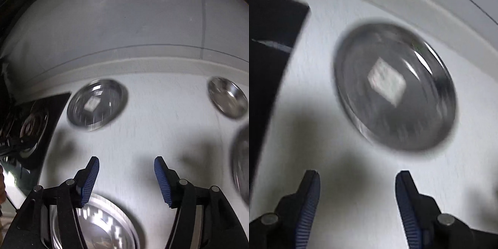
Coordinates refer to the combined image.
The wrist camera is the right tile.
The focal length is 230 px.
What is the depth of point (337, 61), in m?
0.225
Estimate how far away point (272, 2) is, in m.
0.217
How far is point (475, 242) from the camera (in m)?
0.065
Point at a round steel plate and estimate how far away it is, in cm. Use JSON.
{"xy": [380, 121], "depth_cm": 23.7}
